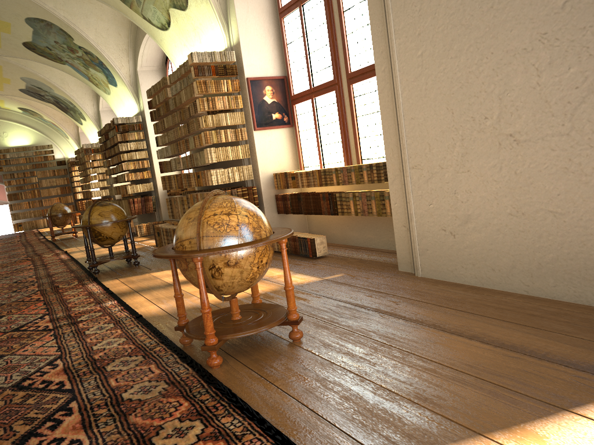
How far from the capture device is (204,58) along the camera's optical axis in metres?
9.36

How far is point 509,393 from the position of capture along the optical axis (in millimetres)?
3160

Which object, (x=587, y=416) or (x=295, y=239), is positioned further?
(x=295, y=239)

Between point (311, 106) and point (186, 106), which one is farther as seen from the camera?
point (186, 106)

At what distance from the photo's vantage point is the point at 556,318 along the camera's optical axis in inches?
169

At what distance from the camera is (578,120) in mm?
4270

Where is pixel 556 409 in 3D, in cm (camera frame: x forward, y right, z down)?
(290, 146, 100)

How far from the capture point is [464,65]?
5172 mm

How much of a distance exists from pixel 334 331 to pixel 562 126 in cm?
268

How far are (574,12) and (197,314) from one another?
15.6 feet

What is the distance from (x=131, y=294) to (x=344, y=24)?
540 cm

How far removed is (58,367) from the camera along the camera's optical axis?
15.6ft

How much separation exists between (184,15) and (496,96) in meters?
7.90

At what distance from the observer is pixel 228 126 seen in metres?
10.6

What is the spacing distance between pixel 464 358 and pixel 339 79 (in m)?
6.02

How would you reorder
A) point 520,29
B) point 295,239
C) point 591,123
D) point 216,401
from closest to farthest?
point 216,401 → point 591,123 → point 520,29 → point 295,239

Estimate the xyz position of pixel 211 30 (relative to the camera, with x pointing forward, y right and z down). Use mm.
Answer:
(10284, -1711, -4039)

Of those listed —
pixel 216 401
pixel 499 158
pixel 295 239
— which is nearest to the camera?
pixel 216 401

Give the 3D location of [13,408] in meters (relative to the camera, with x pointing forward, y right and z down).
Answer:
(3.93, -2.17, 1.34)

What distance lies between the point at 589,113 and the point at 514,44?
0.96m

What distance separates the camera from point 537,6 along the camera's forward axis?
440 cm

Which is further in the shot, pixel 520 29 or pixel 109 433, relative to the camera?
pixel 520 29

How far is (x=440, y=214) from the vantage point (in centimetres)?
584
